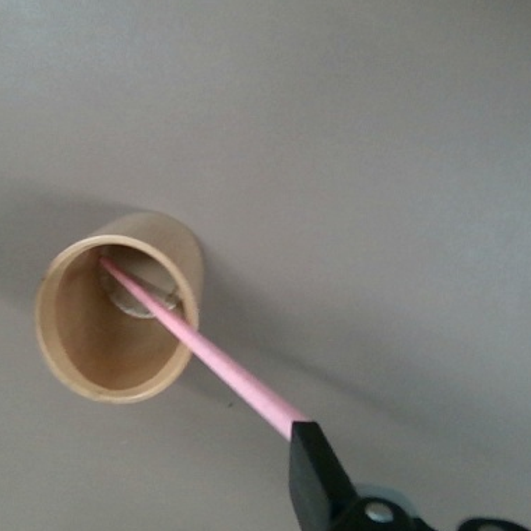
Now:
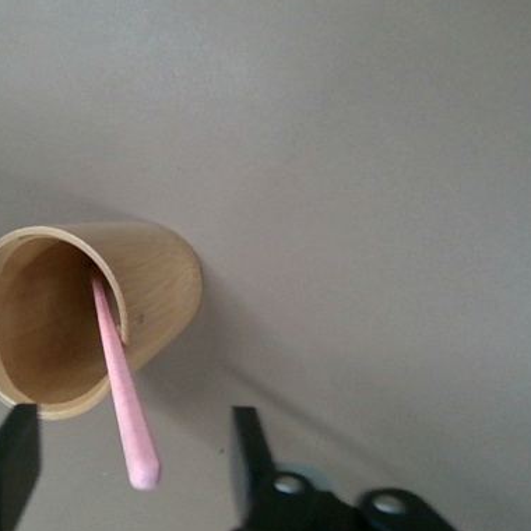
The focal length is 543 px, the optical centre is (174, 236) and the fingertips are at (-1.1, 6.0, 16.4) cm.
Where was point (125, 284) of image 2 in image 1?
[187, 277]
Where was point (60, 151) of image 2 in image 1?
[57, 150]
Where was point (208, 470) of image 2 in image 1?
[218, 426]
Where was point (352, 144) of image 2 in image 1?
[326, 130]
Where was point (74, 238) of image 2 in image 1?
[136, 241]
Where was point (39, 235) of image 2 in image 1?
[102, 243]
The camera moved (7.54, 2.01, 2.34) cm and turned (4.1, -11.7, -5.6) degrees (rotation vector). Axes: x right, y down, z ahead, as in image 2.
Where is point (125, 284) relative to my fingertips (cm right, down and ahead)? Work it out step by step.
Same point in image 1: (187, 277)
Lens distortion: small
Corrected for the turn = (187, 277) rotated by (-4.1, 11.7, 5.6) degrees = (294, 325)
Shift in x = 294 − 125 = 169 px
Pixels from centre = 294 − 174 = 120 px
Depth = (focal length × move right − pixels from centre × move ahead) / shift = (543 × 7.54 − 120 × 2.34) / 169 = (4094.22 − 280.8) / 169 = 3813.42 / 169 = 22.6 cm
Right of the camera = (x − centre x) × depth / focal length = (125 − 174) × 22.6 / 543 = -2.0 cm
Down from the camera = (y − centre y) × depth / focal length = (284 − 236) × 22.6 / 543 = 2.0 cm
From the fingertips = (right, down, depth) − fingertips = (-2.0, 2.0, 22.6) − (-1.1, 6.0, 16.4) = (-0.9, -4.0, 6.2) cm
Between the fingers? no
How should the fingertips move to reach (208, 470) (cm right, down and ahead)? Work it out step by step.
Same point in image 1: (218, 426)
Lens distortion: small
Corrected for the turn = (218, 426) rotated by (-4.1, 11.7, 5.6) degrees = (314, 488)
Shift in x = 314 − 208 = 106 px
Pixels from centre = 314 − 174 = 140 px
Depth = (focal length × move right − pixels from centre × move ahead) / shift = (543 × 7.54 − 140 × 2.34) / 106 = (4094.22 − 327.6) / 106 = 3766.62 / 106 = 35.5 cm
Right of the camera = (x − centre x) × depth / focal length = (208 − 174) × 35.5 / 543 = 2.2 cm
Down from the camera = (y − centre y) × depth / focal length = (470 − 236) × 35.5 / 543 = 15.3 cm
From the fingertips = (right, down, depth) − fingertips = (2.2, 15.3, 35.5) − (-1.1, 6.0, 16.4) = (3.3, 9.3, 19.1) cm
Between the fingers? no
